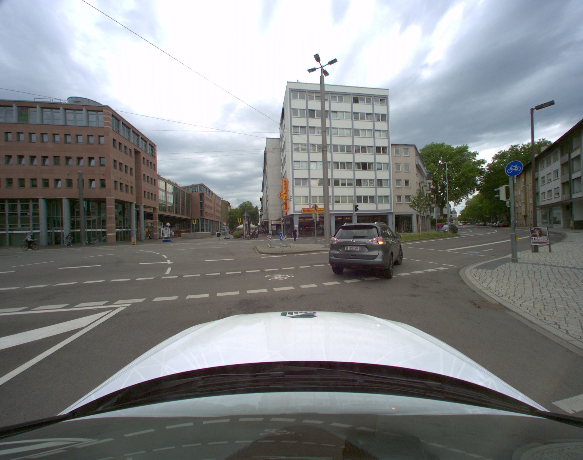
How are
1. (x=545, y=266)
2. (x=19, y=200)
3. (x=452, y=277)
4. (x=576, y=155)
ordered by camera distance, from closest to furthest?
1. (x=452, y=277)
2. (x=545, y=266)
3. (x=576, y=155)
4. (x=19, y=200)

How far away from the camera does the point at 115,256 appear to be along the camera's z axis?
13718 millimetres

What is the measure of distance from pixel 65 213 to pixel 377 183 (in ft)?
156

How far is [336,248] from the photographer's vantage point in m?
6.46

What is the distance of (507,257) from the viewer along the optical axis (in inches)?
401

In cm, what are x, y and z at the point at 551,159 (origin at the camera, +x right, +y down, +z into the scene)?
(4202, -1119, 3587)

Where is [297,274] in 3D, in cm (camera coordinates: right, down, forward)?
(5, 151, 735)

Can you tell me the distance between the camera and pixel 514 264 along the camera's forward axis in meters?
8.04

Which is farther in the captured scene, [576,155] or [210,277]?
[576,155]

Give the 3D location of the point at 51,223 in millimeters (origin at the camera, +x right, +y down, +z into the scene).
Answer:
(-35526, -754, 31747)

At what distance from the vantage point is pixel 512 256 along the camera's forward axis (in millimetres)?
10152

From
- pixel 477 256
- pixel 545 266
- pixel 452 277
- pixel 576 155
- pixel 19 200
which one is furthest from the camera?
pixel 19 200

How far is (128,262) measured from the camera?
10866 mm

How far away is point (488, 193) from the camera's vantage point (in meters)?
64.4

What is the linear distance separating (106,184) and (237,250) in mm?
28252

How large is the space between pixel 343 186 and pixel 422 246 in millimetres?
22523

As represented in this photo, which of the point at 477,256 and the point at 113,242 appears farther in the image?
the point at 113,242

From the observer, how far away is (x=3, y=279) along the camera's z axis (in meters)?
7.56

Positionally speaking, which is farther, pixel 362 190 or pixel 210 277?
pixel 362 190

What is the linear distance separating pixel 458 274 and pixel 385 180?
33795 mm

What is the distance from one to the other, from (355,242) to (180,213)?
8105 cm

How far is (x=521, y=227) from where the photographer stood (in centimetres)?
4497

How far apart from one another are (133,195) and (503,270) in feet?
155
